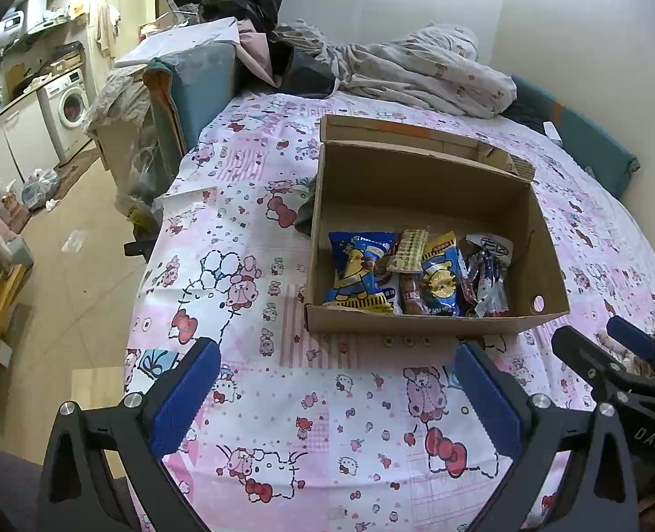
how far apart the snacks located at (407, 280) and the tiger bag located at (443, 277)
Approx. 4 centimetres.

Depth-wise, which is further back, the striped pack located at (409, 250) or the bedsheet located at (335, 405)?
The striped pack.

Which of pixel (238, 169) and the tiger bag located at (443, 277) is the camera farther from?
Pixel (238, 169).

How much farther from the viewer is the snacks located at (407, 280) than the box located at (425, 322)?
Approx. 6 centimetres.

